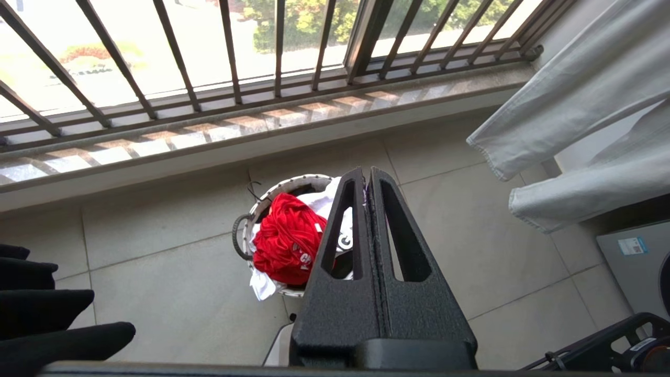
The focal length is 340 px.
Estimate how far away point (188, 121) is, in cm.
111.9
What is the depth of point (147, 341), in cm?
116.9
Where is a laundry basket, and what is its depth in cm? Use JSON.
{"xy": [317, 179], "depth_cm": 108.5}
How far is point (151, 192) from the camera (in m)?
1.31
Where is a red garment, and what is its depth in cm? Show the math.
Location: (287, 240)
Edges: (274, 279), (300, 201)
Span in pixels = sqrt((300 - 274)^2 + (279 - 201)^2) = 82 px
Physical span ≈ 23.5 cm
Depth = focal length * physical span / span in pixels = 340 * 23.5 / 82 = 97.4 cm
